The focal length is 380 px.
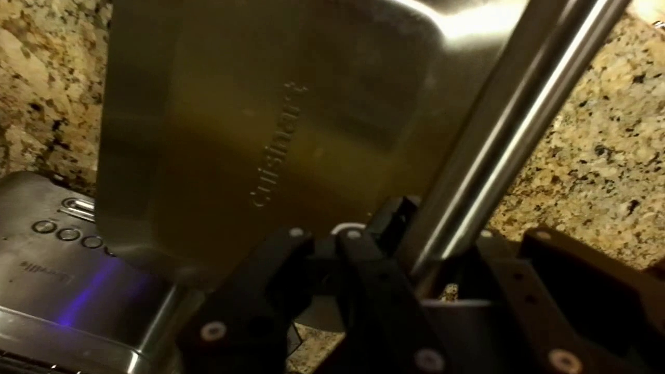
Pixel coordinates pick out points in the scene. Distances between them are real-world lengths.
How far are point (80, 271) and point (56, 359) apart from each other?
0.082 m

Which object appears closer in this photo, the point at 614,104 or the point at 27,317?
the point at 27,317

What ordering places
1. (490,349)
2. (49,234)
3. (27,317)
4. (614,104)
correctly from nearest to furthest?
(490,349)
(27,317)
(49,234)
(614,104)

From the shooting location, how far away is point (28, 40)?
392 mm

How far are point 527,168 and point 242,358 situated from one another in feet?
1.454

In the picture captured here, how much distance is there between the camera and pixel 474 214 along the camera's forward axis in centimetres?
11.5

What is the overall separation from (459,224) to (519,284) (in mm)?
27

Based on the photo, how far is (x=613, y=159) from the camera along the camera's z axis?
440mm

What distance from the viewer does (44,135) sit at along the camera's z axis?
17.25 inches

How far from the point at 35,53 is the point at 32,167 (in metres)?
0.139

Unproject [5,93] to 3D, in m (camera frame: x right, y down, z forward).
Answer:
(-0.360, -0.103, 0.417)

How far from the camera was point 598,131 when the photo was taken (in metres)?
0.425

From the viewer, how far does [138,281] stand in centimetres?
37.1

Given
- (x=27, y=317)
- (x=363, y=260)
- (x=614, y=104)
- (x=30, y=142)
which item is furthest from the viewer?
(x=30, y=142)

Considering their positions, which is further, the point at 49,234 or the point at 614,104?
the point at 614,104

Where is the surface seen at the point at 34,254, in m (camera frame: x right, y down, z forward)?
(-0.281, 0.063, 0.356)

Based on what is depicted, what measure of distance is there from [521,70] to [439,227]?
50mm

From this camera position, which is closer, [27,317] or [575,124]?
[27,317]

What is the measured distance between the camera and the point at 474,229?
0.118 meters

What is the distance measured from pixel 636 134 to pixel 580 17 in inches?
16.96

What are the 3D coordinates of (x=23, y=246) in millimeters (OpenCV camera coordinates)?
(-293, 55, 359)

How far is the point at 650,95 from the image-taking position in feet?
1.333

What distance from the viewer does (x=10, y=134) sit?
17.26 inches
